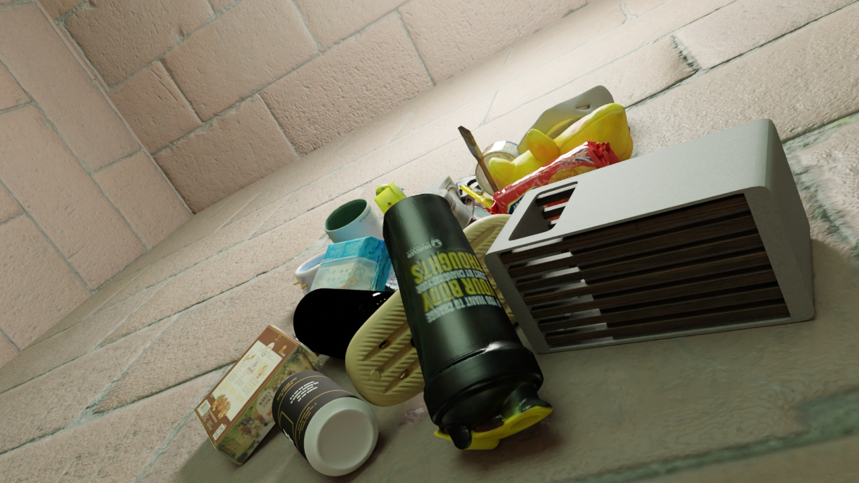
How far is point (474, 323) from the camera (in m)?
0.476
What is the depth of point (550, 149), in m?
0.800
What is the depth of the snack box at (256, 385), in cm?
75.4
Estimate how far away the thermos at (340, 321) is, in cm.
72.9
